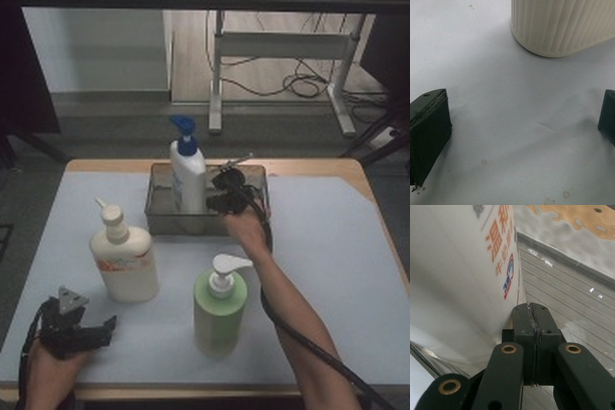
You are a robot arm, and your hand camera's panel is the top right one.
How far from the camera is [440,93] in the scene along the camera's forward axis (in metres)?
0.09

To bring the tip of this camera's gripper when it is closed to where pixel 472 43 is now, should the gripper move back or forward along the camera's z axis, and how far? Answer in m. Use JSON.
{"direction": "forward", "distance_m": 0.019}

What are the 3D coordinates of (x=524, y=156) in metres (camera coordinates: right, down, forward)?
(0.006, 0.028, 0.097)

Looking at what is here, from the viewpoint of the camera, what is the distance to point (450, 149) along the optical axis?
0.323 ft

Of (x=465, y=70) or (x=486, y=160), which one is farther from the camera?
(x=465, y=70)

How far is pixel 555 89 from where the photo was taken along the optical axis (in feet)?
0.37

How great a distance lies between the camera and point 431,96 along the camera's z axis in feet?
0.28

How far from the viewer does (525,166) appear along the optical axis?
0.10 m

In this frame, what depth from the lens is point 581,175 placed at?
0.307 ft

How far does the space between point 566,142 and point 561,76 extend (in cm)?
4.2

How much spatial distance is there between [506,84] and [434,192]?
6.9 cm

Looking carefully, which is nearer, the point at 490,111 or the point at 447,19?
the point at 490,111

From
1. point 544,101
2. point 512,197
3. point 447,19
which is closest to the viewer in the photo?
point 512,197

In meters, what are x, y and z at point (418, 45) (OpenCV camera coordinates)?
(-0.064, -0.039, 0.125)

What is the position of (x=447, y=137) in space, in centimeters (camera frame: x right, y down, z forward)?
(-3.4, 1.8, 9.8)

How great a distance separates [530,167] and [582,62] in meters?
0.07

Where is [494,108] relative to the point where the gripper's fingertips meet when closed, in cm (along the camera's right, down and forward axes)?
(-1.6, 0.8, 0.0)

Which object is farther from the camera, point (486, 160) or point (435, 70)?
point (435, 70)

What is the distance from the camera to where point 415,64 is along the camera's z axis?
0.12 metres

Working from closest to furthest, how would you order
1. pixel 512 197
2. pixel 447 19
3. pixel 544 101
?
1. pixel 512 197
2. pixel 544 101
3. pixel 447 19

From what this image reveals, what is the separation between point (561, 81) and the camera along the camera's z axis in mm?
115

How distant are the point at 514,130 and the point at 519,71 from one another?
0.126 feet

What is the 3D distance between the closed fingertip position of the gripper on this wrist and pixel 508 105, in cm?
1.0

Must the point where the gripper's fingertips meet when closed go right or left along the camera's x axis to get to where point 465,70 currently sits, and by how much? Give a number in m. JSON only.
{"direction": "left", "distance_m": 0.035}

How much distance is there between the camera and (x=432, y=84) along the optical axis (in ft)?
0.37

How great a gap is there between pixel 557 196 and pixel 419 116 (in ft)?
0.24

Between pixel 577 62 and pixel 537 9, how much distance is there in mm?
46
